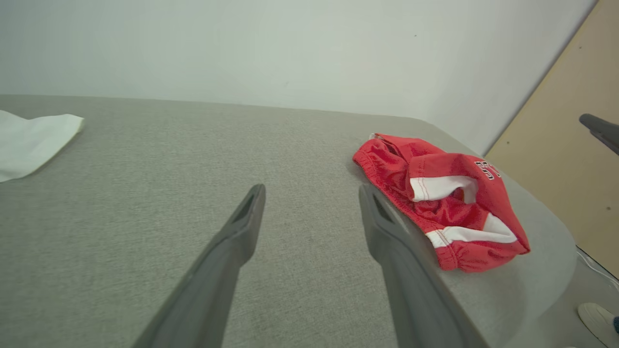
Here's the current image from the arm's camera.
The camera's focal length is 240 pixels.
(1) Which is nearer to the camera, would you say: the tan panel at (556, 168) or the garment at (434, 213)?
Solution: In the comparison between the tan panel at (556, 168) and the garment at (434, 213), the closer to the camera is the garment.
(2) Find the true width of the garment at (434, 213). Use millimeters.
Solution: Edge to edge, the garment at (434, 213) spans 107 mm.
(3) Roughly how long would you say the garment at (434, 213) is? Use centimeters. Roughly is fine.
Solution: At its longest, the garment at (434, 213) measures roughly 19 cm.
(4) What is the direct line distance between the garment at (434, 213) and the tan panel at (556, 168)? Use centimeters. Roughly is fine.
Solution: As the crow flies, the garment at (434, 213) to the tan panel at (556, 168) is 127 cm.
